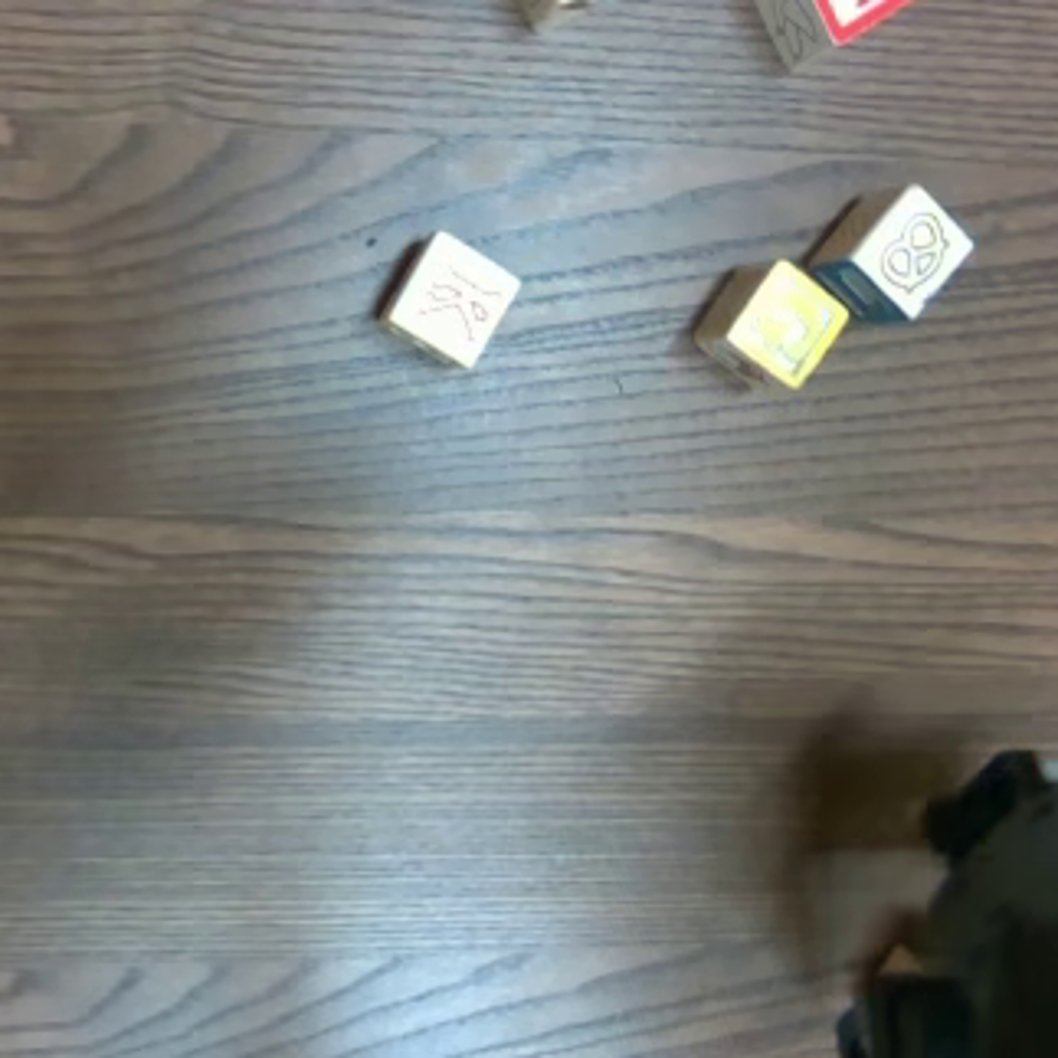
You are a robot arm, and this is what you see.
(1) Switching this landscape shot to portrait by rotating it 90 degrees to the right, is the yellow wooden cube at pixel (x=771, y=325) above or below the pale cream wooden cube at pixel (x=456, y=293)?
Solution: Below.
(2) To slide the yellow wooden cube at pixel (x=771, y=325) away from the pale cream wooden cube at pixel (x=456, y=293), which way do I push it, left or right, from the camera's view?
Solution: Right.
